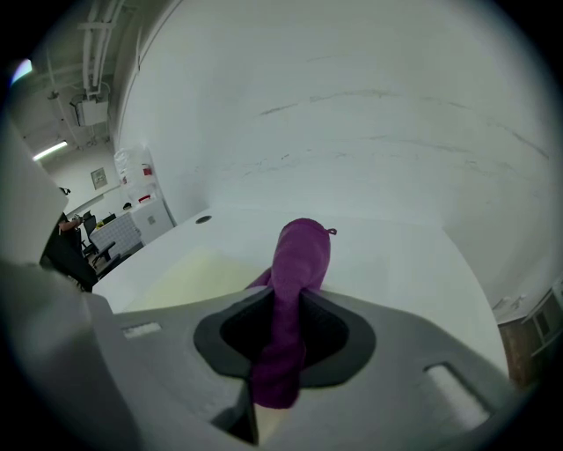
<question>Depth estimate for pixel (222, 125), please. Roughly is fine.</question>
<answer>390 mm</answer>
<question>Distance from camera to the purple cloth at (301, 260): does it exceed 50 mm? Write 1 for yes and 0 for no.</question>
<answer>1</answer>
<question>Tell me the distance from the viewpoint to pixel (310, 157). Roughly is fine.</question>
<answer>329 mm</answer>
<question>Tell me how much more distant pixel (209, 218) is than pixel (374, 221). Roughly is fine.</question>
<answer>189 mm</answer>
